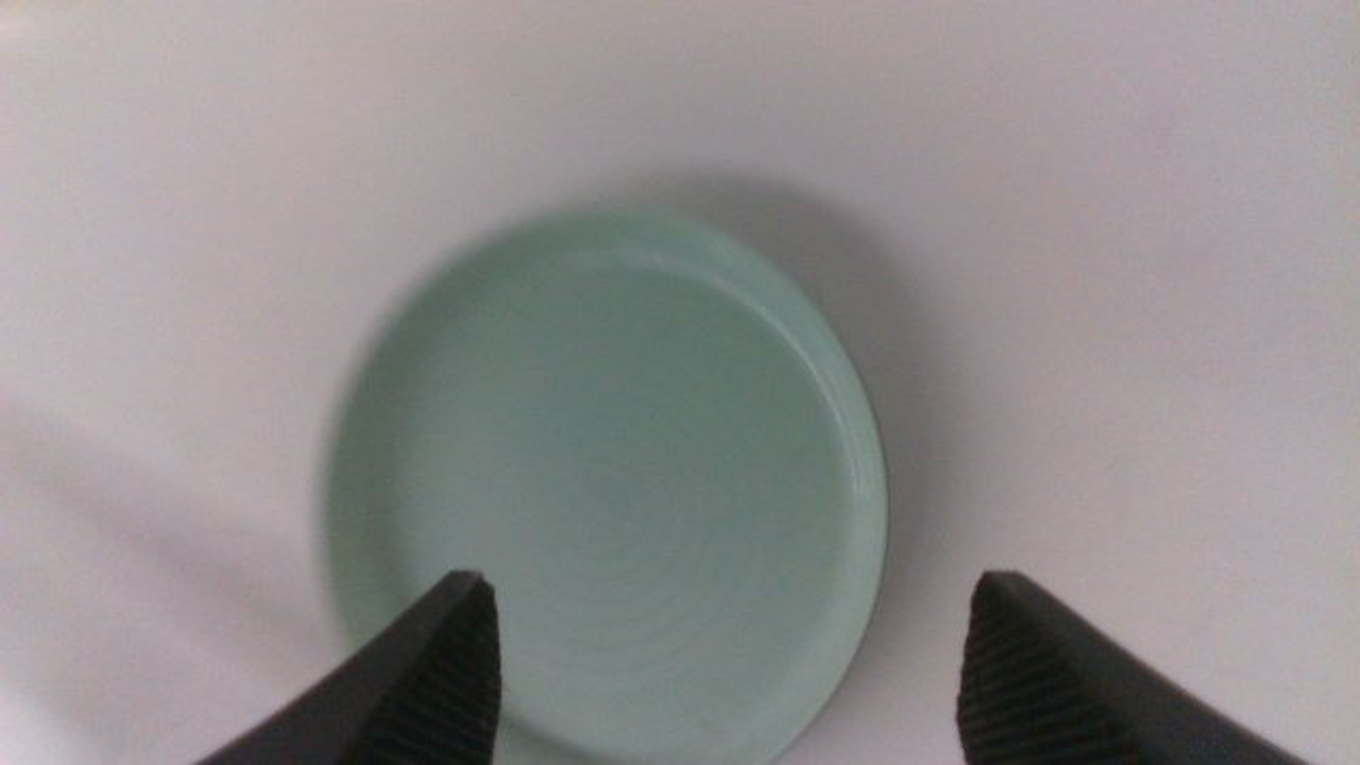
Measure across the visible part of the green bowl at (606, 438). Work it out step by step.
Physical span ≈ 18.3 cm
Opposite edges: (330, 486), (885, 486)
Span in the image = 885 - 330 = 555 px
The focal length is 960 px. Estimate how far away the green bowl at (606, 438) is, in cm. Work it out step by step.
Distance from the camera = focal length × physical span / span in the image = 960 × 18.3 / 555 = 31.7 cm
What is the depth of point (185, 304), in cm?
38.5
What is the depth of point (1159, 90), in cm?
27.3
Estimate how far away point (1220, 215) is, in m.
0.26
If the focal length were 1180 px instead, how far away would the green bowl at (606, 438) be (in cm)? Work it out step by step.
Distance from the camera = focal length × physical span / span in the image = 1180 × 18.3 / 555 = 38.9 cm
